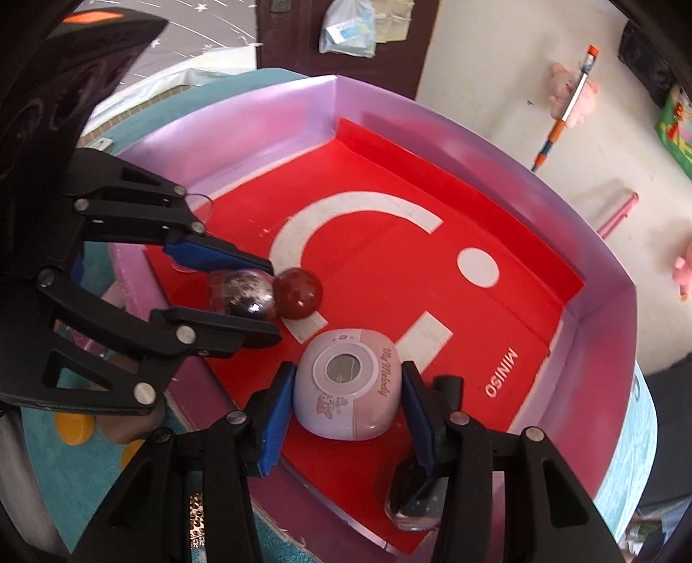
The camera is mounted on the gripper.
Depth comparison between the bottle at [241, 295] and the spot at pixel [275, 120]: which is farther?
the spot at pixel [275, 120]
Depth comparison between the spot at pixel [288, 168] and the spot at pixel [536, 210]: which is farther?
the spot at pixel [288, 168]
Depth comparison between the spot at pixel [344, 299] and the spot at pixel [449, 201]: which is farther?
the spot at pixel [449, 201]
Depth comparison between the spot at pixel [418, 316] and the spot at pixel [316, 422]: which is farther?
the spot at pixel [418, 316]
